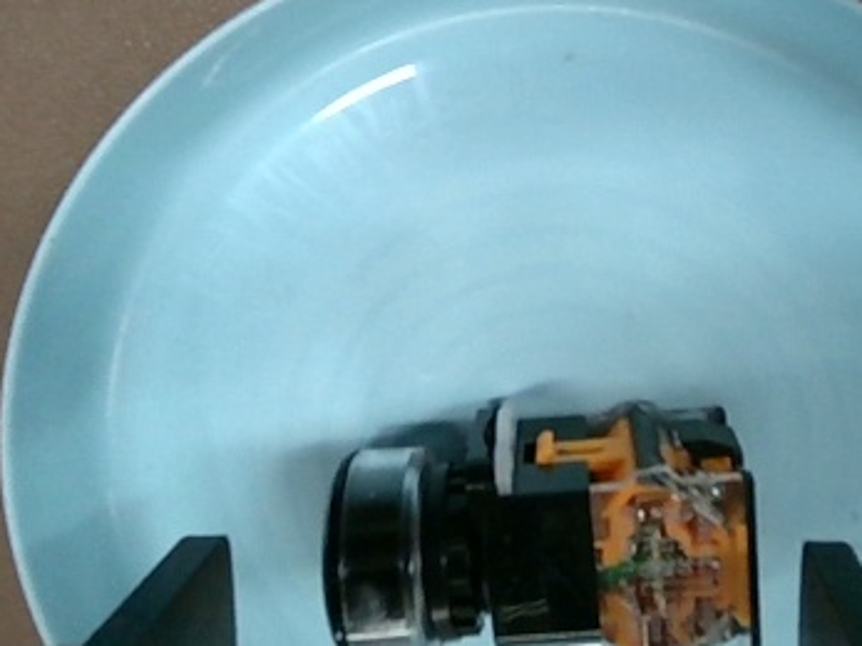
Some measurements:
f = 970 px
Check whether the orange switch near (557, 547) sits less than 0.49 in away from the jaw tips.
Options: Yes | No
No
